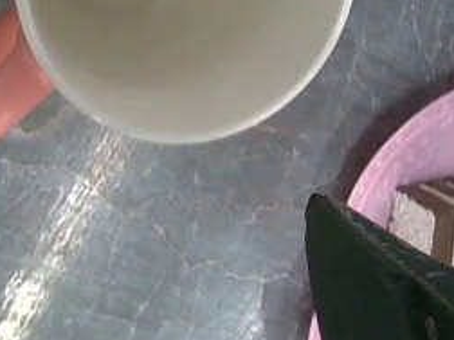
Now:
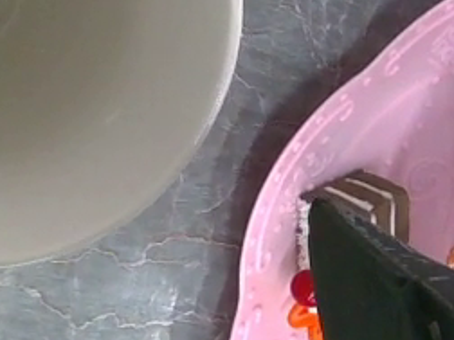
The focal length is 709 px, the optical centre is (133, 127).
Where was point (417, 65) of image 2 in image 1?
out of view
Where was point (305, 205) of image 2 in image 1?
[399, 197]
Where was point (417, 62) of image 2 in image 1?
out of view
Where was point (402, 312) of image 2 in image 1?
on the gripper
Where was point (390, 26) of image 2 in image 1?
out of view
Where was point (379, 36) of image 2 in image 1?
out of view
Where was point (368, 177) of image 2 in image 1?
out of view
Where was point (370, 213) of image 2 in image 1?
out of view
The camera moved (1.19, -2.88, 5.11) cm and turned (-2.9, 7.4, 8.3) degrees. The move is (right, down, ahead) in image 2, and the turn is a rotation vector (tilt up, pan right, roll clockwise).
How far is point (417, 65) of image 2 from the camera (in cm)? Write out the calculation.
Match in image 1: out of view, so can't triangulate
Estimated depth ~ 26.7 cm
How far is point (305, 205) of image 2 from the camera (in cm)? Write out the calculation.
Match in image 1: (399, 197)
Lens distortion: small
Corrected for the turn = (399, 197) rotated by (2.9, -7.4, -8.3) degrees = (303, 128)
Parallax in y = 128 - 205 = -77 px
Pixels from centre = 128 - 127 = 1 px
Depth = (focal length * move down - pixels from centre * move ahead) / parallax = (709 * (-2.88) - 1 * 5.11) / (-77) = (-2041.92 - 5.11) / (-77) = -2047.03 / (-77) = 26.6 cm
